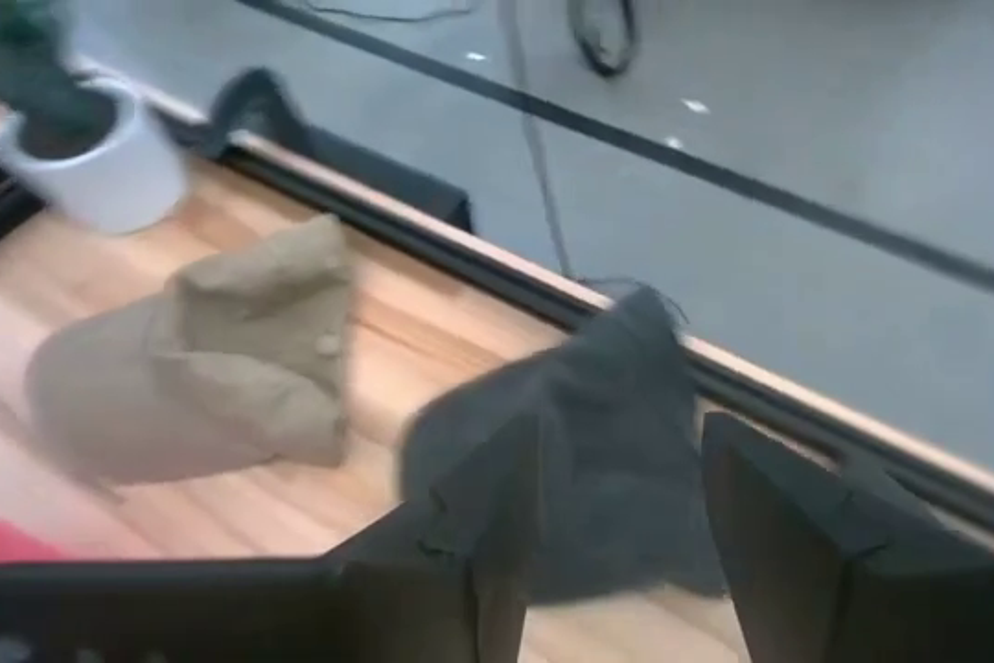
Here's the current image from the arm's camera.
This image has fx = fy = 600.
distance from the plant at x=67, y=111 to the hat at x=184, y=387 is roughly twenty-three centimetres
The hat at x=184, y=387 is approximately thirteen centimetres in width.
